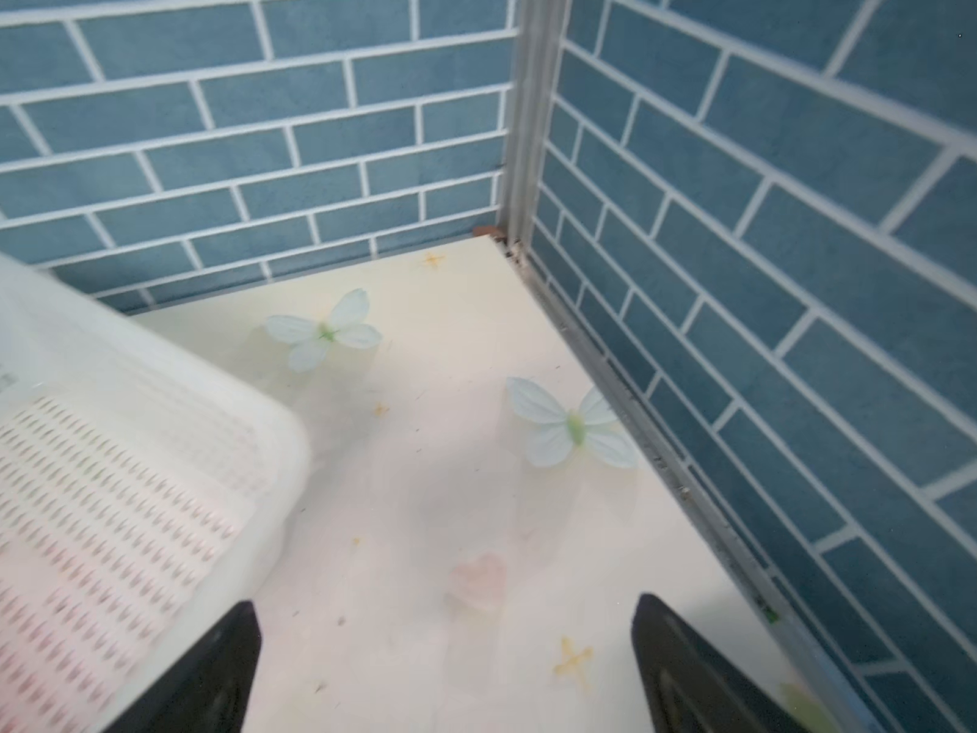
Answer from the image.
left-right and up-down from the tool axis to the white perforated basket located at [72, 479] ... 28 cm left; 11 cm down
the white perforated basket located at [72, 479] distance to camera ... 31 cm
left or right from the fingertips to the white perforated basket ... left
